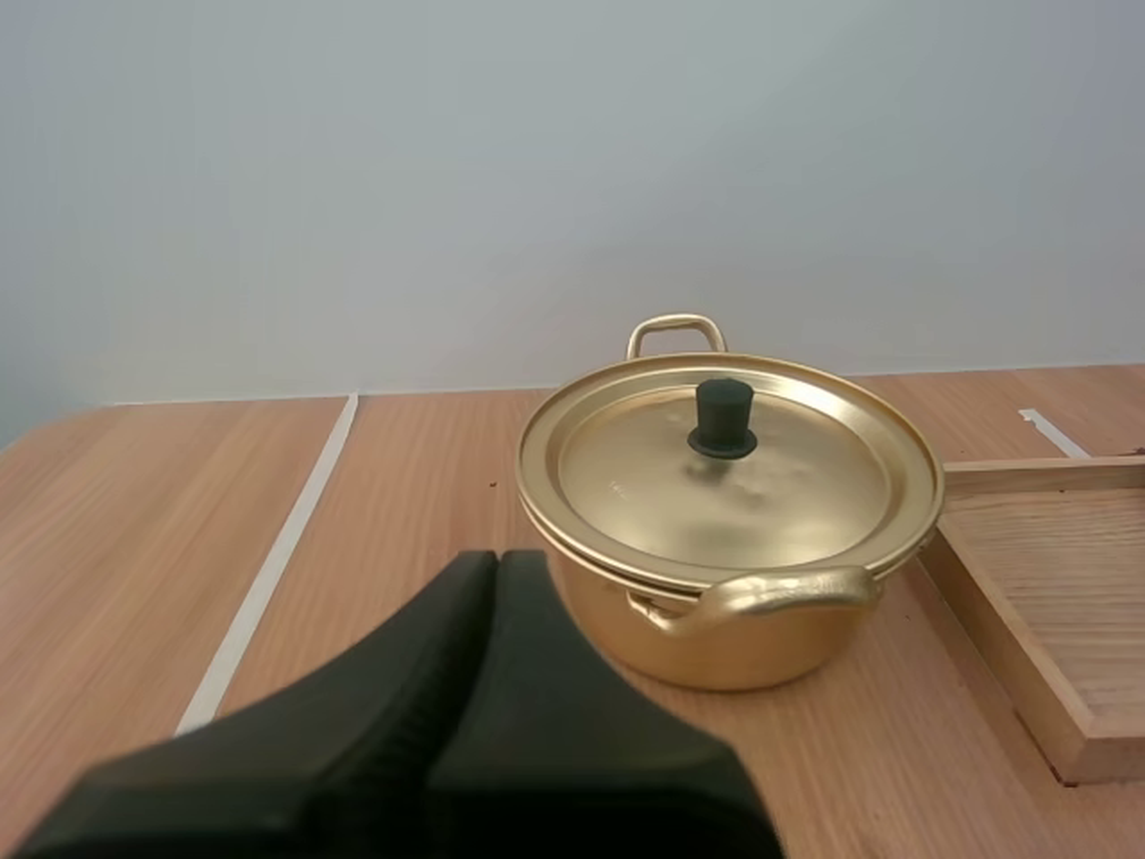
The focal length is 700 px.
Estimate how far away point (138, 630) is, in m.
0.306
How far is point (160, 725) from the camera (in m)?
0.264
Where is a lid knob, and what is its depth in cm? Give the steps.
Pixel: (721, 437)
Edges: (722, 380), (722, 459)
Size in the image = 459 - 380 = 79 px
Real size ~ 3.2 cm
Distance = focal length * real size / size in the image = 700 * 3.2 / 79 = 28.4 cm
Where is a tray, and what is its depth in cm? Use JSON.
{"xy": [1034, 555], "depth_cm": 32.1}
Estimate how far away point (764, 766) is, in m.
0.245
